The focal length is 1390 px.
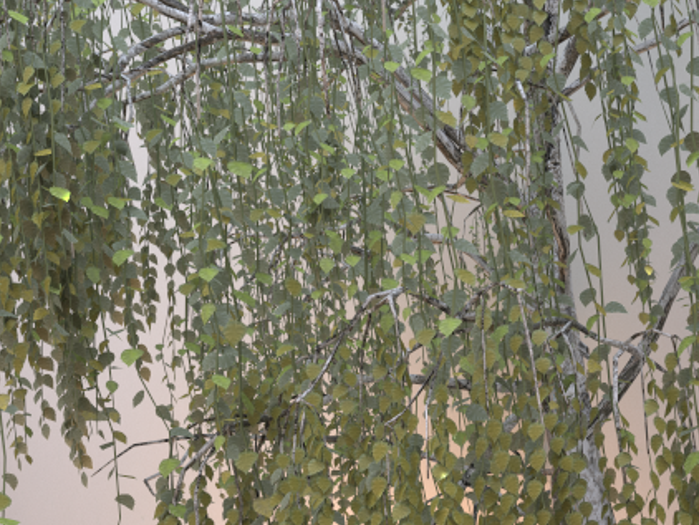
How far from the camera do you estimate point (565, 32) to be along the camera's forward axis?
2249 mm

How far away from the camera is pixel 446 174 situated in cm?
154

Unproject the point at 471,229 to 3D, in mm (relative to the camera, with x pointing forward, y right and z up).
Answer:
(3453, 278, 83)

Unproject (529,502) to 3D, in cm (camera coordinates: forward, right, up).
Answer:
(149, 18, -25)

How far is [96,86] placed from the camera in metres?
2.14

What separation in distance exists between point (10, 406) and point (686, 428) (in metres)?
0.88

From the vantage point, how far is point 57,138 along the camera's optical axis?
6.58ft

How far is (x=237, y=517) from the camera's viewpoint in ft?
6.36

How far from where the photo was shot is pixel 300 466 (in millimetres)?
1735

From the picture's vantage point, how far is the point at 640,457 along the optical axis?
122 inches

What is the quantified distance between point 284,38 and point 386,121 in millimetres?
374

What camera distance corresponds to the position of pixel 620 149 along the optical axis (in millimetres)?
1824

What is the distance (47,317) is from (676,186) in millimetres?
856

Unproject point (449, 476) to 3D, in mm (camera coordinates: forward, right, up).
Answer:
(1515, 102, -227)

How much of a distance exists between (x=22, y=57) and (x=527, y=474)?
3.15ft

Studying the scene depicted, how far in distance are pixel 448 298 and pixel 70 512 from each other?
9.76ft

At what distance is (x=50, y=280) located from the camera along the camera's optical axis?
1954 mm

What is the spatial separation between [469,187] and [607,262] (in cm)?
131
